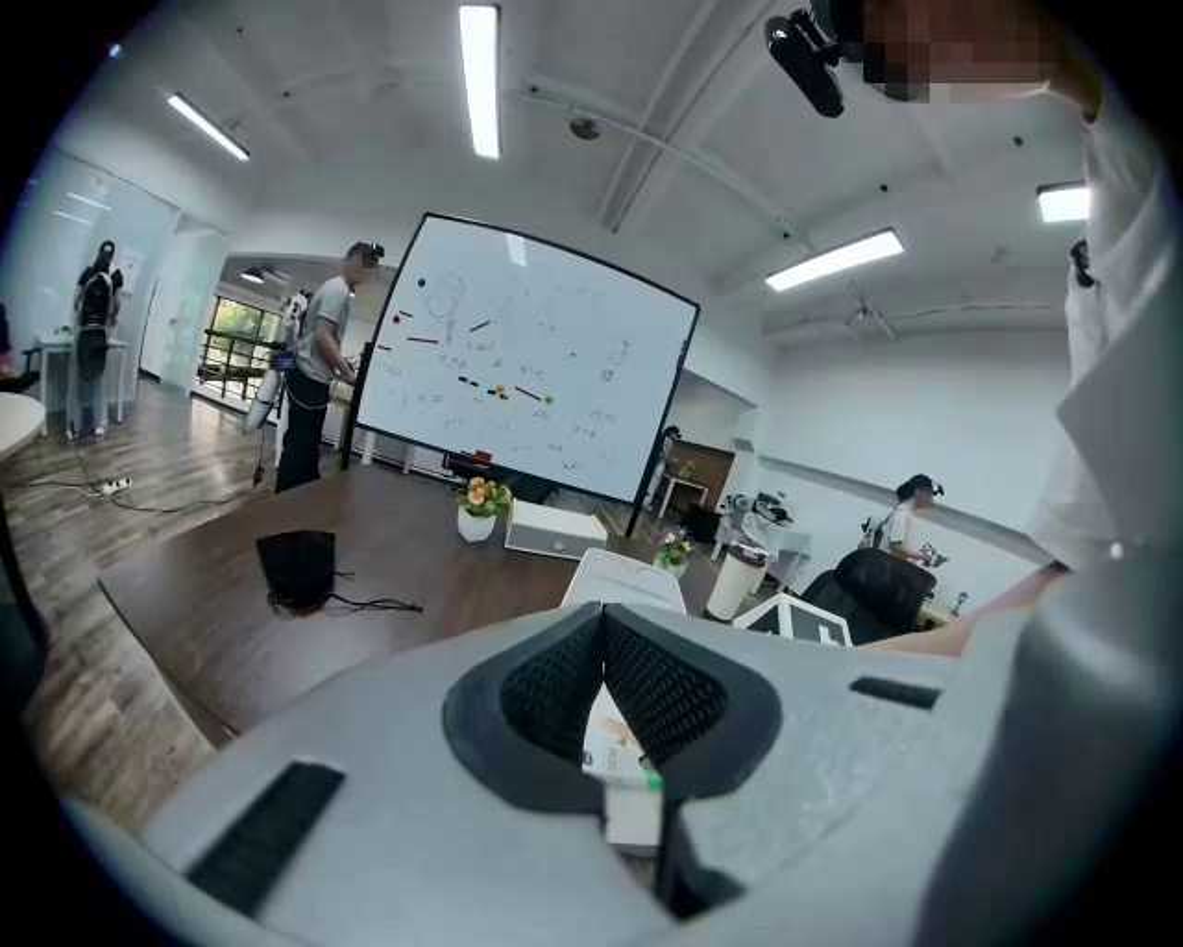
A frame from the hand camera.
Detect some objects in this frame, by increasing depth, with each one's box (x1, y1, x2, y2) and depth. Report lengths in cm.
- white box: [562, 549, 686, 614], 48.1 cm
- white cylindrical container: [706, 542, 767, 621], 53.1 cm
- potted flower: [457, 477, 512, 542], 56.3 cm
- white box: [505, 499, 608, 560], 62.6 cm
- potted flower: [652, 527, 693, 579], 65.4 cm
- whiteboard: [357, 215, 699, 503], 97.6 cm

